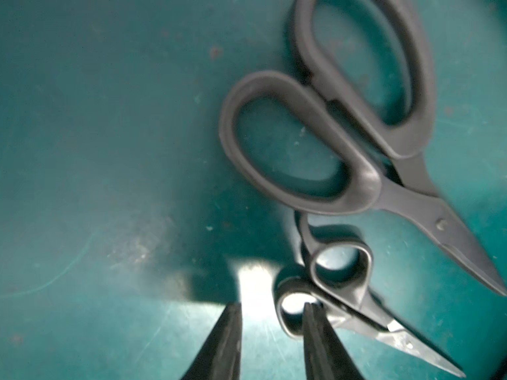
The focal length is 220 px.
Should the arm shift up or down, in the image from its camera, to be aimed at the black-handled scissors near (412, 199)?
up
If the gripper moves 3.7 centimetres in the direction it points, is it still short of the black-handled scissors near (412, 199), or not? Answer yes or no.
no
